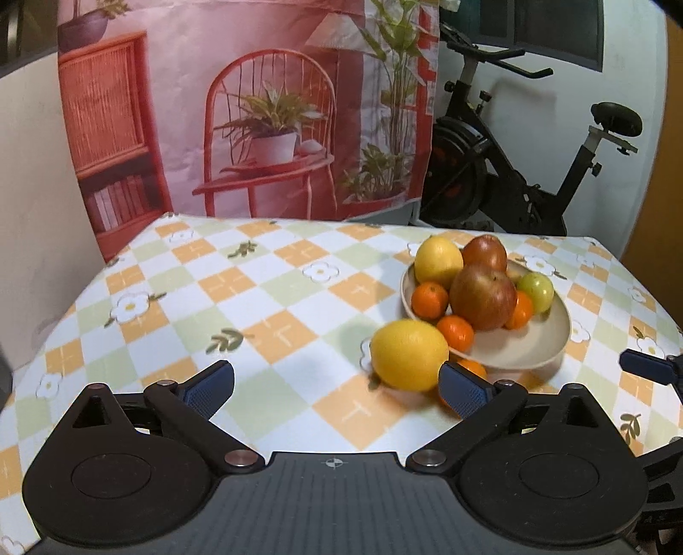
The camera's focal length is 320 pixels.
* **the green apple/the large lemon at pixel (x=409, y=351) closer to camera:** the large lemon
* **the large lemon at pixel (x=409, y=351) to the exercise bike at pixel (x=461, y=188) dist:** 125.4 cm
* **estimated width of the large lemon at pixel (x=409, y=351):** 6.0 cm
